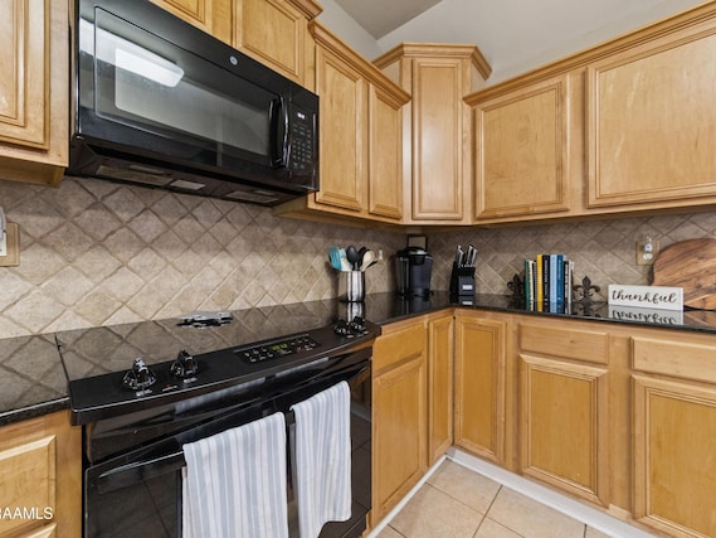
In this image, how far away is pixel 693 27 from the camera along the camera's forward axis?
1.43m

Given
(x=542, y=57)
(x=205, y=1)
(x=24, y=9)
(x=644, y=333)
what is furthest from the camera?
(x=542, y=57)

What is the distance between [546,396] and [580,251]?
0.95 meters

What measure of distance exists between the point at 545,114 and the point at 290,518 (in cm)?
219

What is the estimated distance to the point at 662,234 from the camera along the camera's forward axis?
176cm

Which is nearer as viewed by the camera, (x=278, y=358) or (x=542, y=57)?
(x=278, y=358)

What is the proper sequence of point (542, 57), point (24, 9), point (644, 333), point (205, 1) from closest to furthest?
point (24, 9) → point (205, 1) → point (644, 333) → point (542, 57)

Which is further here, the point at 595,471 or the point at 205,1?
the point at 595,471

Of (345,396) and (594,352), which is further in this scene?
(594,352)

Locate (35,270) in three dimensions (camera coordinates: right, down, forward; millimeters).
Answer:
(-1040, 4, 969)

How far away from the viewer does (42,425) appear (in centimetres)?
55

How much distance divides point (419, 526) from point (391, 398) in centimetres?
61

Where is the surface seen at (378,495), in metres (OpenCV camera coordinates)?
(0.08, 0.94, 1.32)

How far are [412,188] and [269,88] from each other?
110cm

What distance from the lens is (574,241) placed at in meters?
2.02

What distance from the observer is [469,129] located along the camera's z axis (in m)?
2.08

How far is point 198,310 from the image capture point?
1352 mm

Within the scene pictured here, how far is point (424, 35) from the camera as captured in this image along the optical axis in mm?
2458

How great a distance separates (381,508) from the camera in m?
1.34

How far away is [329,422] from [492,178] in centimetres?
173

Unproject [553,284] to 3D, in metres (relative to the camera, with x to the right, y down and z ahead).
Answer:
(1.16, 0.09, 1.96)

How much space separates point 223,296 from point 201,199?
447 mm

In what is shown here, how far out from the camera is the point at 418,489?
65.7 inches
